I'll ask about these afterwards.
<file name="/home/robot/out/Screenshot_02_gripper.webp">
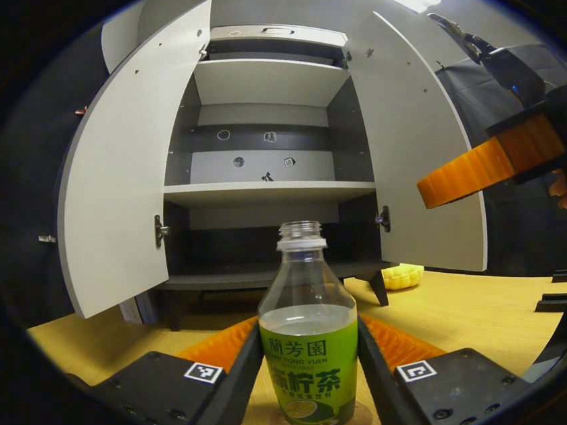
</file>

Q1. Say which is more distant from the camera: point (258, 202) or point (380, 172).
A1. point (258, 202)

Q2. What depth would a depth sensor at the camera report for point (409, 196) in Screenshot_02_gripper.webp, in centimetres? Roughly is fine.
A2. 35

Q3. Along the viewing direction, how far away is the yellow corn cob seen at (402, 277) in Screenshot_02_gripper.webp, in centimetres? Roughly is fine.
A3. 53

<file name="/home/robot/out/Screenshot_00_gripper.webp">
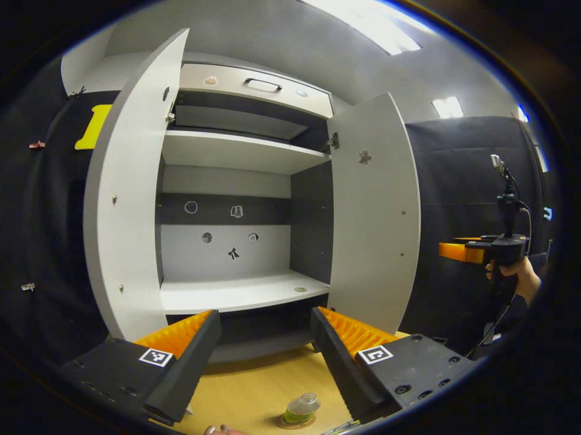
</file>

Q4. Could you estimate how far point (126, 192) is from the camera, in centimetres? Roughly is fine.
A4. 15

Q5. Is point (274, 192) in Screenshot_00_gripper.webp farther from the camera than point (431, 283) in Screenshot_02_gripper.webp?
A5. yes

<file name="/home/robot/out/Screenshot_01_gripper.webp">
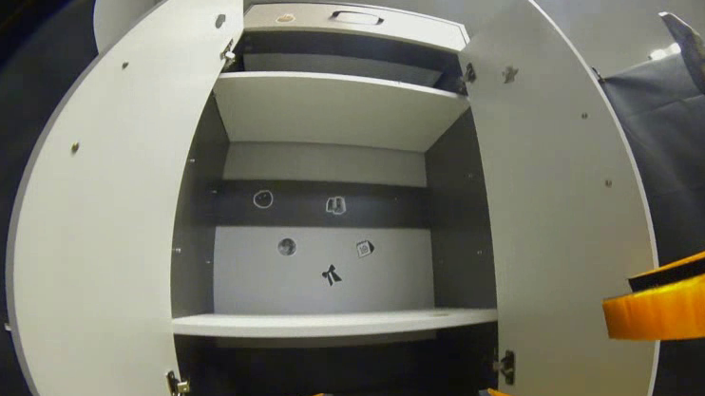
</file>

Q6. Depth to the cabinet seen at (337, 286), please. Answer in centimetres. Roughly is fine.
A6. 63

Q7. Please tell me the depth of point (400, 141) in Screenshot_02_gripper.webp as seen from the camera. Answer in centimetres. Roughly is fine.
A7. 36

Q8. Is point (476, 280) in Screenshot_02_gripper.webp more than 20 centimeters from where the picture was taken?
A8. yes

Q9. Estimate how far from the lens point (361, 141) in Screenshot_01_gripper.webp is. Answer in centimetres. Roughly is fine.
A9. 74

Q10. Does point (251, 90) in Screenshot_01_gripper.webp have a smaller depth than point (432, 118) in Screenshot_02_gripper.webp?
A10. no

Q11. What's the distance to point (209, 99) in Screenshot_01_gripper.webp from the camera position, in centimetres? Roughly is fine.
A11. 50

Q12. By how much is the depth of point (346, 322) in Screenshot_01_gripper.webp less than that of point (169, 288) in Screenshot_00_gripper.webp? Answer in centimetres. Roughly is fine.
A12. 8

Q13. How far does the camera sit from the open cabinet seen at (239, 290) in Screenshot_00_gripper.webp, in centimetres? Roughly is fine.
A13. 51

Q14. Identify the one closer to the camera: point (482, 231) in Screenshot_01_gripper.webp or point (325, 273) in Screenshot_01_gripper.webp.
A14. point (482, 231) in Screenshot_01_gripper.webp

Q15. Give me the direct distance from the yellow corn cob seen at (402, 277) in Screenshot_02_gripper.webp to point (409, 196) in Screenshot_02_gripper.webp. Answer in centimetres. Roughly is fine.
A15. 32

